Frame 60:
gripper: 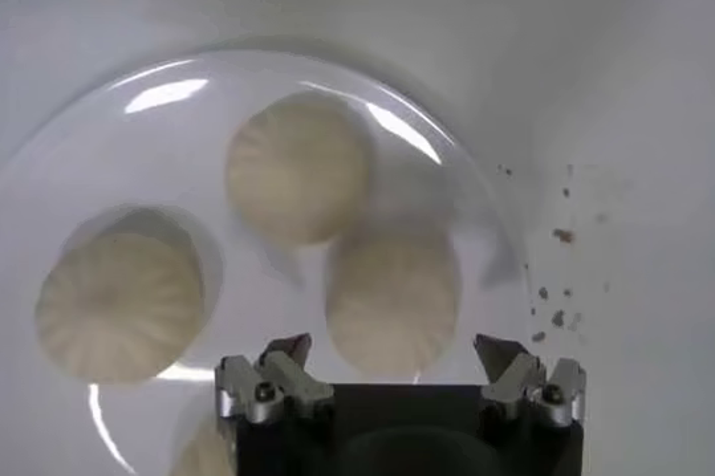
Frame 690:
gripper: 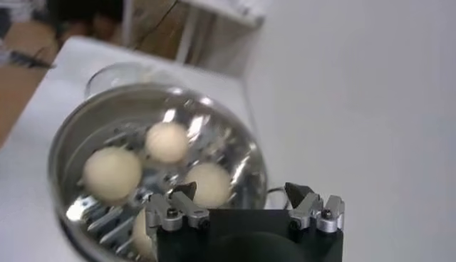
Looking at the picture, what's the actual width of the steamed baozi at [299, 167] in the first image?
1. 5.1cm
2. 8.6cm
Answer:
2
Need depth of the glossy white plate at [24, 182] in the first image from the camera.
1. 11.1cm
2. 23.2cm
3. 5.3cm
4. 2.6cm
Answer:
2
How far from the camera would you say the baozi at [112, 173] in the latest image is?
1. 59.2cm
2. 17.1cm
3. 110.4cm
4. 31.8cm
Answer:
4
